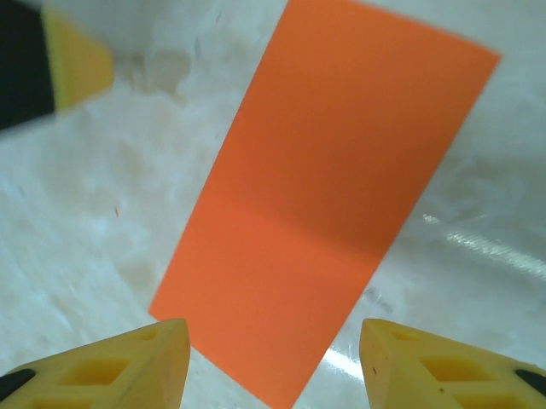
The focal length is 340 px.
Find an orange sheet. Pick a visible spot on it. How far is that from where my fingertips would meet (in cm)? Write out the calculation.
Where the fingertips would meet: pixel (275, 334), depth ≈ 9.3 cm
Orange sheet: pixel (361, 95), depth ≈ 15.1 cm
Ahead = object depth - fingertip depth = 15.1 - 9.3 = 5.8 cm
Right of the fingertips ≈ 3.9 cm
Down from the fingertips ≈ -8.6 cm
Distance = √(ahead² + right² + down²) = √(5.8² + 3.9² + (-8.6)²) = 11.1 cm
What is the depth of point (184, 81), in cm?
17.7
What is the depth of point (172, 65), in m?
0.179
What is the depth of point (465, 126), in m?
0.139
